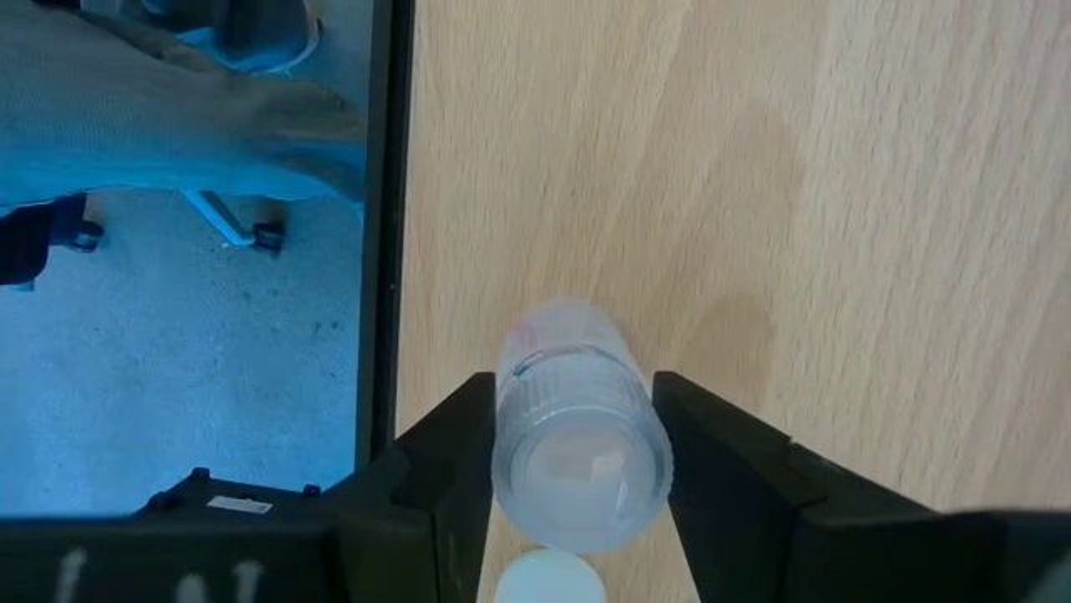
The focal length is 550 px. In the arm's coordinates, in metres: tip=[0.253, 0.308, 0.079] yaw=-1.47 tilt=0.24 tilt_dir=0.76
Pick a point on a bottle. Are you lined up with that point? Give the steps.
Bottle: at (581, 459)
Where the gripper would land: (587, 395)
Gap right in the picture ≈ 0.000 m
Gap up in the picture ≈ -0.003 m
Picture right, in the arm's axes = (cos(yaw), sin(yaw)) = (cos(-1.47), sin(-1.47)) = (0.101, -0.995)
Picture up, in the arm's axes = (-sin(yaw), cos(yaw)) = (0.995, 0.101)
Move = gap right · picture right + gap up · picture up = 0.000 · (0.101, -0.995) + (-0.003) · (0.995, 0.101) = (-0.003, 0.000) m
Target = tip + move = (0.253, 0.308) + (-0.003, 0.000) = (0.250, 0.308) m
Distance to move = √((-0.003)² + 0.000²) = 0.003 m
Lined up (within 0.02 m)? 0.003 < 0.02, so yes
